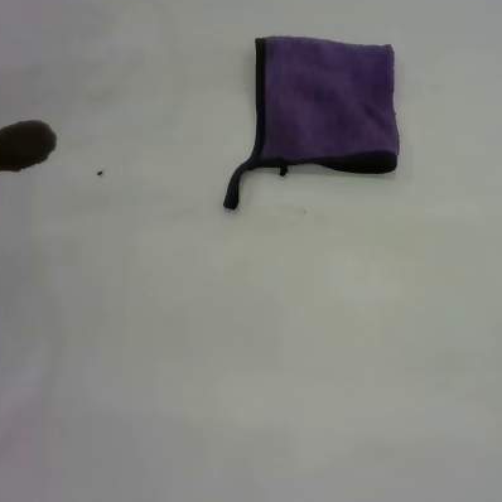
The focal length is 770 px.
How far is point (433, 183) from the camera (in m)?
0.571
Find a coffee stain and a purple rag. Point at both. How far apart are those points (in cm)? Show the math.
Coffee stain: pixel (20, 145), depth: about 57.4 cm
Purple rag: pixel (326, 105), depth: about 59.3 cm
Gap across the image: about 22.9 cm
Depth gap = 59.3 - 57.4 = 1.9 cm
Straight-line distance = sqrt(gap across the image^2 + depth gap^2) = sqrt(22.9^2 + 1.9^2) = 23.0 cm
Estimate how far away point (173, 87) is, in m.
0.607
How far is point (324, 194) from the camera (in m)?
0.562
